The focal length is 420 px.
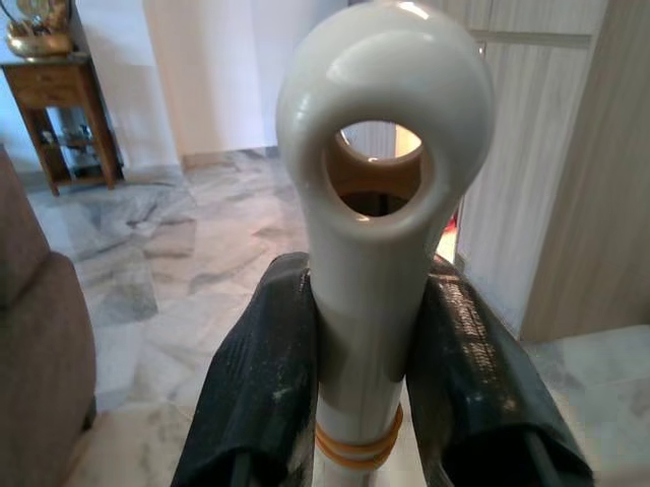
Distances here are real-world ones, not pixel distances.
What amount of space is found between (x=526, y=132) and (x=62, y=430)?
1173 millimetres

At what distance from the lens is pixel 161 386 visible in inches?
42.20

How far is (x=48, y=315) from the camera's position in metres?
0.803

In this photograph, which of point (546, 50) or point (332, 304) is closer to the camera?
point (332, 304)

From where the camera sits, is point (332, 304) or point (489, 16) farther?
point (489, 16)

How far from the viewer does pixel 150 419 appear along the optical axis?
98.2cm

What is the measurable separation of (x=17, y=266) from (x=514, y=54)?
3.800 ft

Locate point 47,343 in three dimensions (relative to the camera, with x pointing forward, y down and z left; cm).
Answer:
(79.3, 19.5, 54.1)

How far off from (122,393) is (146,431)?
0.157 m

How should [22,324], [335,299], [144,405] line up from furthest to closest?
[144,405]
[22,324]
[335,299]

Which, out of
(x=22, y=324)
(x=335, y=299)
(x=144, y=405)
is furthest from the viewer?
(x=144, y=405)

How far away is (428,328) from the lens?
76mm

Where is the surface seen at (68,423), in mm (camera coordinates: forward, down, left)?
(814, 358, 513)

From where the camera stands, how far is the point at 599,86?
0.800 m

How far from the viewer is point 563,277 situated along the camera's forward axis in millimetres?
1039

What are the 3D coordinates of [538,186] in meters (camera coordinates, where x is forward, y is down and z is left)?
(0.958, -0.130, -0.485)

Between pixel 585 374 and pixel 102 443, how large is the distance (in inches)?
46.10

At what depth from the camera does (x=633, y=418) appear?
0.934m

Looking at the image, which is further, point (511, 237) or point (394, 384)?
point (511, 237)

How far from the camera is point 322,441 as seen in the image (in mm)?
100

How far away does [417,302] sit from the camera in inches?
2.96

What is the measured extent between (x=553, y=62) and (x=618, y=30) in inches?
4.78

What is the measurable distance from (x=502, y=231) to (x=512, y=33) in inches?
19.34
